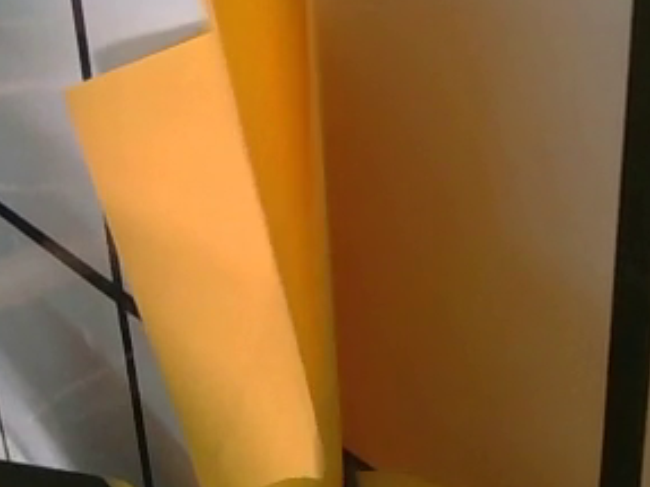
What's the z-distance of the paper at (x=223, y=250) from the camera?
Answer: 116 mm
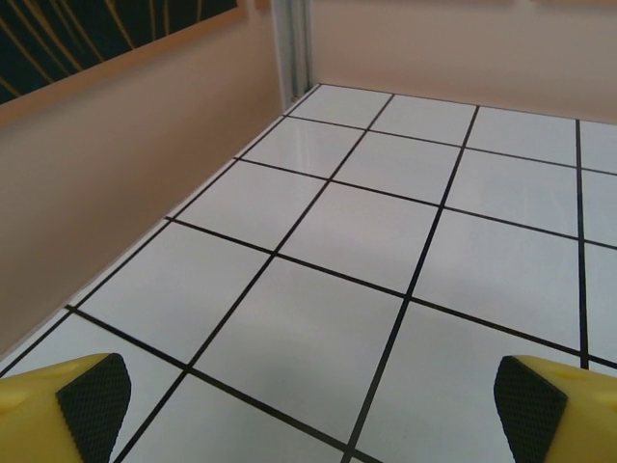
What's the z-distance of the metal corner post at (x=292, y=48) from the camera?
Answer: 490 mm
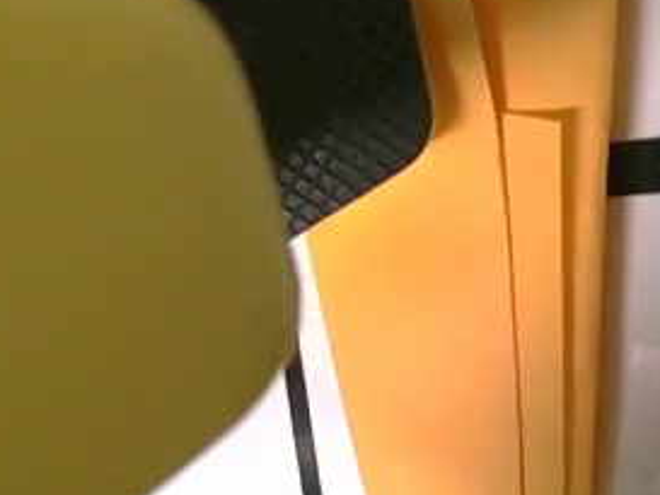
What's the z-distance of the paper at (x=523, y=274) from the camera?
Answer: 75 mm
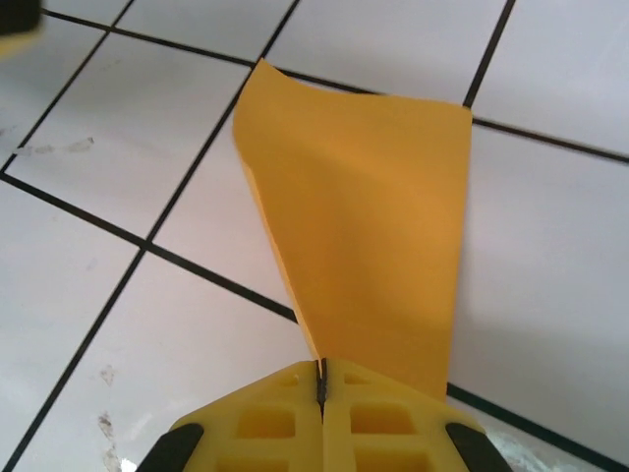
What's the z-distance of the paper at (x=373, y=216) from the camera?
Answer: 146 mm
